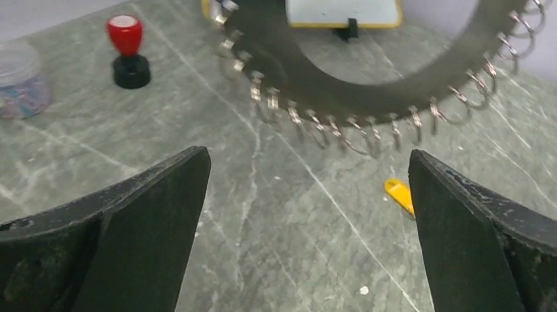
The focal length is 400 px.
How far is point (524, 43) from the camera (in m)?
0.690
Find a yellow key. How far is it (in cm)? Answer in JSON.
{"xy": [398, 189], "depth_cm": 39.9}
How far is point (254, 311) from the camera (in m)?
0.292
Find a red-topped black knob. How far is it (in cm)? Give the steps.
Pixel: (132, 73)
Edges: (123, 15), (133, 88)
Apparent size = √((133 - 123)² + (88 - 15)²) = 74 px
Physical size ≈ 8.0 cm
Distance = focal length · physical size / apparent size = 400 · 8.0 / 74 = 43.2 cm
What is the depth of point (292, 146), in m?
0.422
